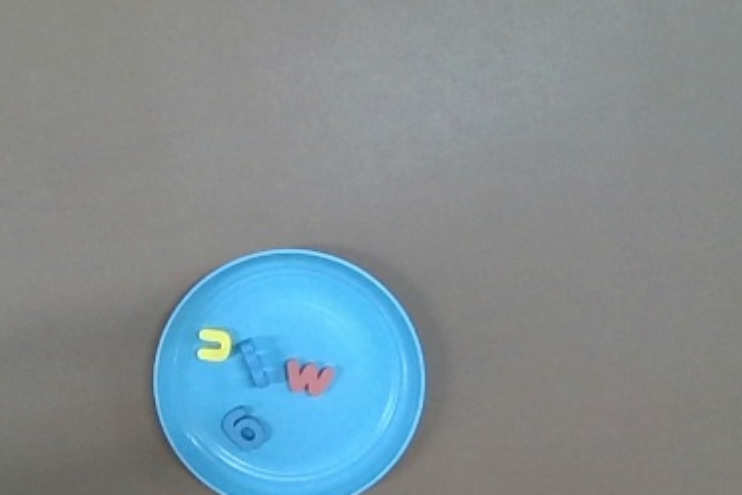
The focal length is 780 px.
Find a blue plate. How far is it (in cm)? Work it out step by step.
Pixel: (288, 372)
Opposite edges: (154, 381), (423, 381)
Apparent span = 423 - 154 = 269 px
True span ~ 19.7 cm
Depth = focal length * true span / apparent span = 780 * 19.7 / 269 = 57.1 cm
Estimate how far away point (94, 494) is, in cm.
60.9
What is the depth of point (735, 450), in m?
0.597
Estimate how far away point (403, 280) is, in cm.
57.1
